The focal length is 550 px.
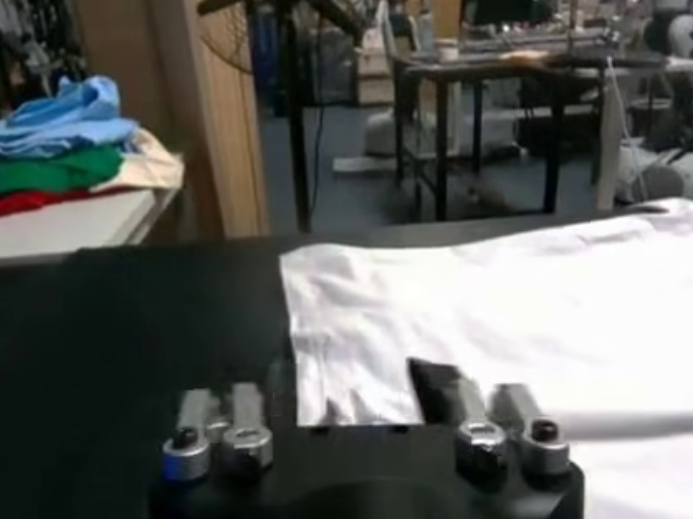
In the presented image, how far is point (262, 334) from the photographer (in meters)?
0.38

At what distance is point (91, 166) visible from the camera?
2.315 feet

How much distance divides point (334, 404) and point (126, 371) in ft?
0.47

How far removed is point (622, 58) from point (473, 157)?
205.9cm

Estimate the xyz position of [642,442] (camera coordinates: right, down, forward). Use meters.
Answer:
(0.146, 0.090, 0.273)

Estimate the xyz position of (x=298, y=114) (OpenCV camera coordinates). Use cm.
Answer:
(-12.2, -36.3, 135.6)

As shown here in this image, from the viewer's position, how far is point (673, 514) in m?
0.23

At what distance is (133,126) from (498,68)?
5.132 feet

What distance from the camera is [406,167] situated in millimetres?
3625

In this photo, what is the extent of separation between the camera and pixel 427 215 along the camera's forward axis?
282.3cm

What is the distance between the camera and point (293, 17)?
124.7 cm

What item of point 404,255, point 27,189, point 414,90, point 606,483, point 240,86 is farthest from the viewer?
point 414,90

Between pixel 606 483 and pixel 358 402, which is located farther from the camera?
pixel 358 402

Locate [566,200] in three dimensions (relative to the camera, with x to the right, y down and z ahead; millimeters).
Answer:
(1144, -307, 2865)

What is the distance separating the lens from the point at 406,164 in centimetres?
363.0

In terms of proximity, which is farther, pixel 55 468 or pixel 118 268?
pixel 118 268

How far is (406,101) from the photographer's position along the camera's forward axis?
12.454 ft

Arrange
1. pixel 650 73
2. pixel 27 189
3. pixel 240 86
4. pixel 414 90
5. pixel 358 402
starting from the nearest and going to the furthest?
pixel 358 402, pixel 27 189, pixel 650 73, pixel 240 86, pixel 414 90

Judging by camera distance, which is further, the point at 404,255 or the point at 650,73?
the point at 650,73

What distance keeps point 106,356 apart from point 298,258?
170mm

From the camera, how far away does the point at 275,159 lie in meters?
3.99

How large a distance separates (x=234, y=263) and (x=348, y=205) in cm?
256.9

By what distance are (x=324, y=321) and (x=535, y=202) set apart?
2.75 metres
